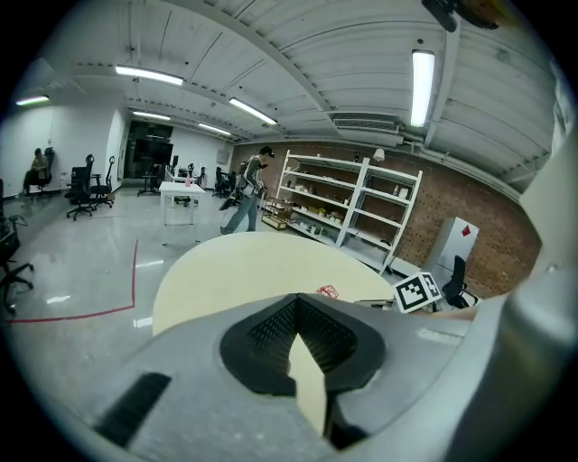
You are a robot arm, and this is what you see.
Query: How far would I have to move to get from pixel (406, 224) to pixel (176, 314) in a straight line, in meters?
Result: 3.45m
Query: Checking: how far is pixel (205, 146) from my camera right now, in meters?
Result: 4.91m
Query: From this vantage point, how far off is pixel (343, 124), in meters?
Result: 2.29m
Query: Tell me the distance from the viewpoint to pixel (199, 211). Measure in meters.
Result: 3.08m
Query: So how far away from us is pixel (223, 196) in this picture, in meters?
Result: 5.23m
Query: Which one's nearer, pixel (331, 129) or pixel (406, 224)?
Result: pixel (406, 224)
Query: In this picture, how far from the camera is pixel (176, 314), in meters?
Result: 0.25m
